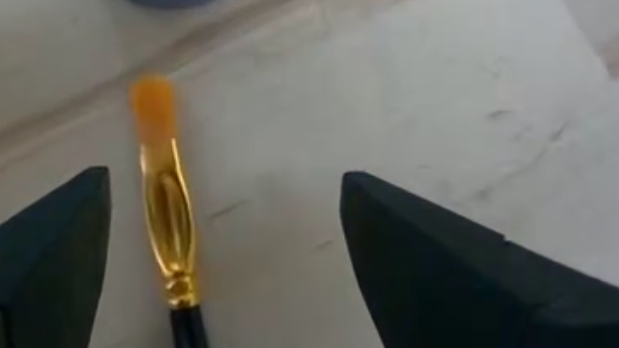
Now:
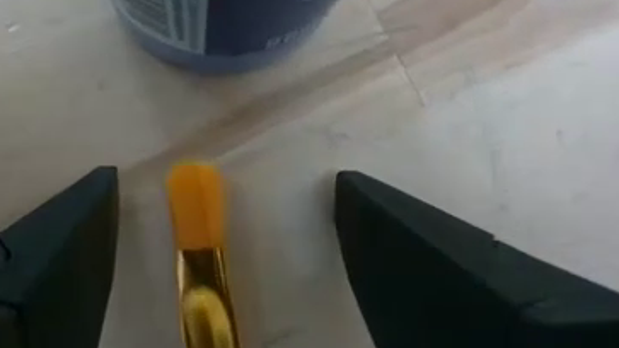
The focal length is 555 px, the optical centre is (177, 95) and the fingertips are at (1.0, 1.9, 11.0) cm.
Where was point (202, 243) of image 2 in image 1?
[161, 140]
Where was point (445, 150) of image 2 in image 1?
[348, 65]
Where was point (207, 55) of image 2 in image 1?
out of view
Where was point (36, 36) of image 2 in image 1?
out of view
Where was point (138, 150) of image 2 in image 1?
[106, 72]
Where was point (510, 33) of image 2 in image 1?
out of view
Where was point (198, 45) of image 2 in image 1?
out of view
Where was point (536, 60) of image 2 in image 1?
out of view
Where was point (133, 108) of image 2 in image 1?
[101, 38]
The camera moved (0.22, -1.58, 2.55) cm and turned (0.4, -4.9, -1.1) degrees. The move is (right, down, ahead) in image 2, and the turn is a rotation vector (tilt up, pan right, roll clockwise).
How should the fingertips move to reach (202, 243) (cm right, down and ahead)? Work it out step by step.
Same point in image 1: (161, 140)
Lens distortion: small
Without the rotation = (161, 140) rotated by (-0.4, 4.9, 1.1) degrees = (208, 144)
Shift in y = 144 − 243 = -99 px
Pixels from centre = 144 − 95 = 49 px
Depth = (focal length × move down − pixels from centre × move ahead) / shift = (555 × (-1.58) − 49 × 2.55) / (-99) = (-876.9 − 124.95) / (-99) = -1001.85 / (-99) = 10.1 cm
Right of the camera = (x − centre x) × depth / focal length = (202 − 177) × 10.1 / 555 = 0.5 cm
Down from the camera = (y − centre y) × depth / focal length = (243 − 95) × 10.1 / 555 = 2.7 cm
Offset = (right, down, depth) − fingertips = (0.5, 2.7, 10.1) − (1.0, 1.9, 11.0) = (-0.5, 0.8, -0.9) cm
Between the fingers? yes
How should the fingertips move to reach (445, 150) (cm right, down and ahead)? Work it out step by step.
Same point in image 1: (348, 65)
Lens distortion: small
Without the rotation = (348, 65) rotated by (-0.4, 4.9, 1.1) degrees = (402, 72)
Shift in y = 72 − 150 = -78 px
Pixels from centre = 72 − 95 = -23 px
Depth = (focal length × move down − pixels from centre × move ahead) / shift = (555 × (-1.58) − (-23) × 2.55) / (-78) = (-876.9 − (-58.65)) / (-78) = -818.25 / (-78) = 10.5 cm
Right of the camera = (x − centre x) × depth / focal length = (445 − 177) × 10.5 / 555 = 5.1 cm
Down from the camera = (y − centre y) × depth / focal length = (150 − 95) × 10.5 / 555 = 1.0 cm
Offset = (right, down, depth) − fingertips = (5.1, 1.0, 10.5) − (1.0, 1.9, 11.0) = (4.1, -0.9, -0.5) cm
Between the fingers? maybe
